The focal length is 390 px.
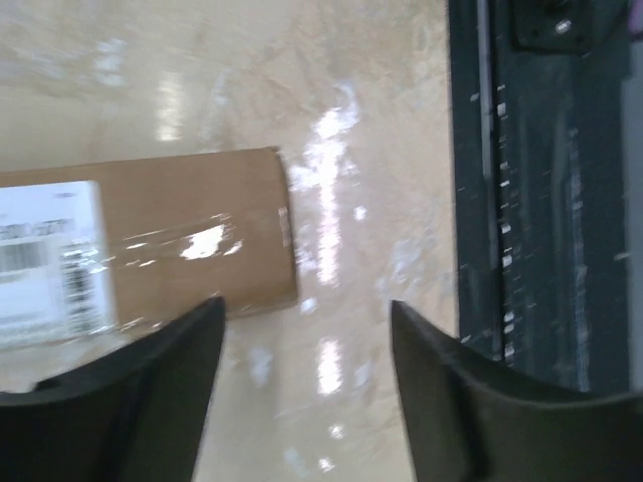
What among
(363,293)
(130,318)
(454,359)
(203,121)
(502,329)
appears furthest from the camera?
(502,329)

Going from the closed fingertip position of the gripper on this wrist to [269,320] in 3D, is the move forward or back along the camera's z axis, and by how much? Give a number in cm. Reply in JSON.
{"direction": "forward", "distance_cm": 10.0}

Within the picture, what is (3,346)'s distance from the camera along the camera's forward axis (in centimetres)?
15.2

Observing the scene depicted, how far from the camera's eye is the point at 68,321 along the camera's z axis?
0.520 feet

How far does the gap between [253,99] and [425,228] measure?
0.144 metres

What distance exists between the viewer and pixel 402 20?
278mm

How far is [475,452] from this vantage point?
0.066 m

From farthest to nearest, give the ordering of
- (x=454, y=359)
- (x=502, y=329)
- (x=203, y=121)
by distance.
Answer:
1. (x=502, y=329)
2. (x=203, y=121)
3. (x=454, y=359)

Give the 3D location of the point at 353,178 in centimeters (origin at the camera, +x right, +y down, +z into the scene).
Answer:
(1.7, -4.5, 26.5)

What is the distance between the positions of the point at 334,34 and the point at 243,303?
7.71 inches

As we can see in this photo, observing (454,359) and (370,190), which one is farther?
(370,190)

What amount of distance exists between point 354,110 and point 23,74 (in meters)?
0.196

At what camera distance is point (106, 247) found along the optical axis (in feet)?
0.534

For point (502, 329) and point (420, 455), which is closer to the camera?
point (420, 455)

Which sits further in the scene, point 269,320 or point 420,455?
point 269,320

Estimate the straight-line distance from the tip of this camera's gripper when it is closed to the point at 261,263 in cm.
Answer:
4.0

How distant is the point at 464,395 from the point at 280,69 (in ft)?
0.785

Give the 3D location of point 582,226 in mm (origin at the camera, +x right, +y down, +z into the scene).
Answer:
(196, -14, 299)

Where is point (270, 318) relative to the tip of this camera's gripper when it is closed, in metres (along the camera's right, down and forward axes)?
(-0.028, 0.023, 0.100)

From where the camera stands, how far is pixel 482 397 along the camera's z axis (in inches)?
2.53

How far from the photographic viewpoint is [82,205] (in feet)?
0.529

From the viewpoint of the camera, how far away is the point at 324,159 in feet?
0.854

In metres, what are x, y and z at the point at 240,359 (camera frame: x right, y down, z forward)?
(-0.054, 0.072, 0.243)

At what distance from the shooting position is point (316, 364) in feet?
0.836

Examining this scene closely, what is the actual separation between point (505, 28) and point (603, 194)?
5.88 inches

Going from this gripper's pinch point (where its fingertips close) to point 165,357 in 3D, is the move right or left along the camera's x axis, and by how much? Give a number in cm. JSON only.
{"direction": "left", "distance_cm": 3.0}

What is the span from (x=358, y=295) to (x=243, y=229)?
11.2 cm
